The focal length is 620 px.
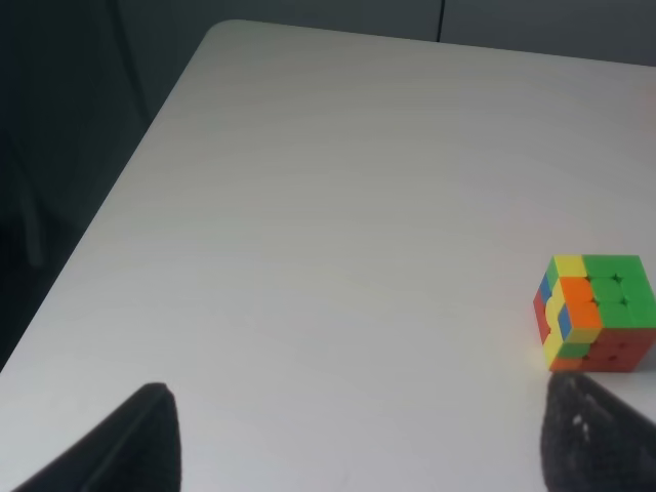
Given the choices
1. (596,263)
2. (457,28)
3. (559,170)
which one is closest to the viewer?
(596,263)

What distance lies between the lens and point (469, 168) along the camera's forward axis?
52.9cm

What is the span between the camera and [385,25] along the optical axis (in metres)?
0.713

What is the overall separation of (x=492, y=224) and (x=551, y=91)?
7.36 inches

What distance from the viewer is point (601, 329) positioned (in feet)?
1.220

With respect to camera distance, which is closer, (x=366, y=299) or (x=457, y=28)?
(x=366, y=299)

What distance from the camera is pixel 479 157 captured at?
53.9 centimetres

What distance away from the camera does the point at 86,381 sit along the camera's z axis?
39.7 cm

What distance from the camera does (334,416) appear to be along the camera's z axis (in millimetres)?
385

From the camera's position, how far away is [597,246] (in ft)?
1.568

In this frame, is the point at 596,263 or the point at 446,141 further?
the point at 446,141

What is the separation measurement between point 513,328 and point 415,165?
16.8cm

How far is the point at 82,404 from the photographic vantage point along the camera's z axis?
38.7cm

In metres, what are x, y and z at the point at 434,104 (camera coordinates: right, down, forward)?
(0.100, -0.129, 0.582)

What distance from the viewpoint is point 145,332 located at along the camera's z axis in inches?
16.55

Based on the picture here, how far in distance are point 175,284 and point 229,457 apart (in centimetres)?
13.4

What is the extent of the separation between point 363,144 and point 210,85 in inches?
6.41

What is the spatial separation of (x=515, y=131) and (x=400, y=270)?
0.632 feet

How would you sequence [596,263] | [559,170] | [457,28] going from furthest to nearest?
[457,28], [559,170], [596,263]

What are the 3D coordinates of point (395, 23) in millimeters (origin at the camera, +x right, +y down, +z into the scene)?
(77, -249, 711)

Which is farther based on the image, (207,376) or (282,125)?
(282,125)

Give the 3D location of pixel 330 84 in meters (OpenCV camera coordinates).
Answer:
(0.004, -0.151, 0.598)

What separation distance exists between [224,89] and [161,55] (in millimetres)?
270
